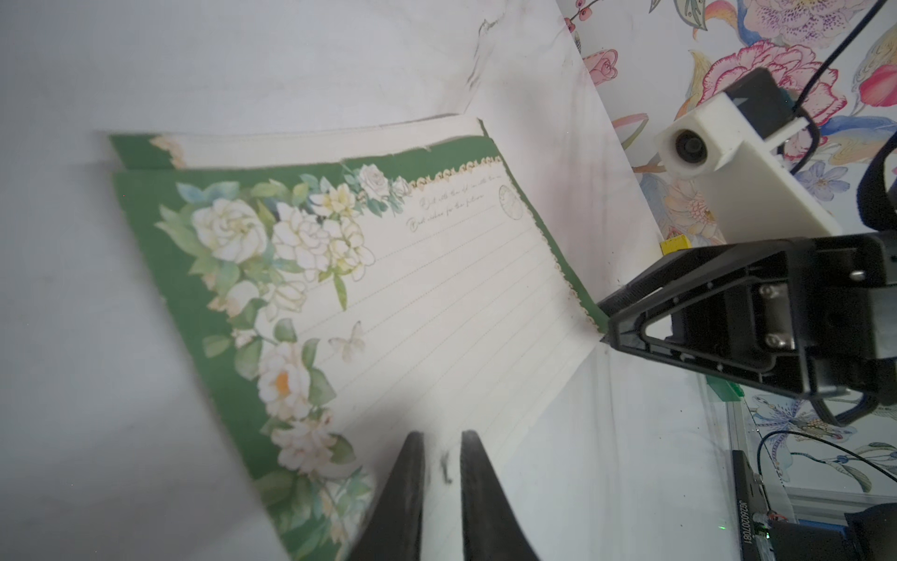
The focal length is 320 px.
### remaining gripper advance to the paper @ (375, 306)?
Roughly 0.025 m

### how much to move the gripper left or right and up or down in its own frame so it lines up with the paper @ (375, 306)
Left: 0.023 m, up: 0.033 m

